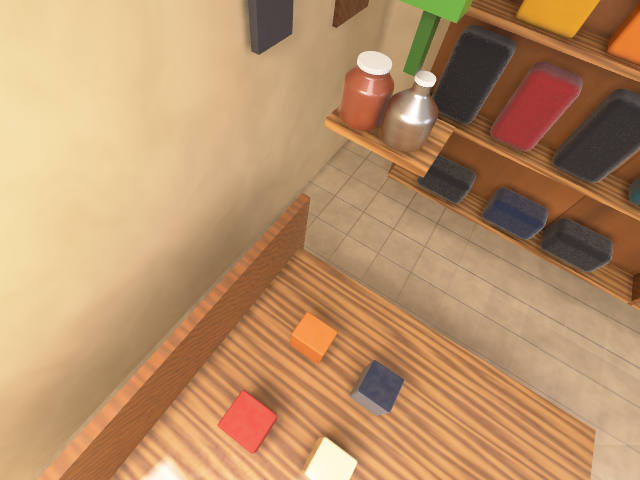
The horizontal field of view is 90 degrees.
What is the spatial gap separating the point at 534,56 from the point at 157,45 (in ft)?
6.188

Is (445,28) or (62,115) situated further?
(445,28)

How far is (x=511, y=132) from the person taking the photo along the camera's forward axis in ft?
6.238

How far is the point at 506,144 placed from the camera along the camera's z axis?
6.526 feet

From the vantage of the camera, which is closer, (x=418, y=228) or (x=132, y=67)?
(x=132, y=67)

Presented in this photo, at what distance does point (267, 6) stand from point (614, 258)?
2.756 meters

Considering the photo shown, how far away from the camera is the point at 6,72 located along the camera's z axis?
75.7 centimetres

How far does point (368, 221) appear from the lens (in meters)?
2.803

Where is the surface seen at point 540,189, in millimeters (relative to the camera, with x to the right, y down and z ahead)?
(1546, -354, 2260)

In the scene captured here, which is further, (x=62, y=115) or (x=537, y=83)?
(x=537, y=83)

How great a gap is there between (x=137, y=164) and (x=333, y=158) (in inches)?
85.64

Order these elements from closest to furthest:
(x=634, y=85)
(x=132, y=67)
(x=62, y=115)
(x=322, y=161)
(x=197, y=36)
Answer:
(x=62, y=115), (x=132, y=67), (x=197, y=36), (x=634, y=85), (x=322, y=161)

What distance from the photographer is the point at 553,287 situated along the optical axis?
8.713 ft

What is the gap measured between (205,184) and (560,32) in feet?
6.018

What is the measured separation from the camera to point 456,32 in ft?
6.185

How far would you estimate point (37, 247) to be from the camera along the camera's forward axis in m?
1.047

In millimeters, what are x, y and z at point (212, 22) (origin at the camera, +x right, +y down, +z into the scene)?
(-392, -793, 1174)

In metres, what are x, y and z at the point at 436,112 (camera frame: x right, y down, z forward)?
(0.396, -0.433, 1.095)

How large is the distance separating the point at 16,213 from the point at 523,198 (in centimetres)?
271.9

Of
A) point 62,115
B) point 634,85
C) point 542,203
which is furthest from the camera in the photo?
point 542,203

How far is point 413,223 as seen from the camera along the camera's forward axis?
9.339ft

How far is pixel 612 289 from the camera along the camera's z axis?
2243 mm

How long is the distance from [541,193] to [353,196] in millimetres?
1423
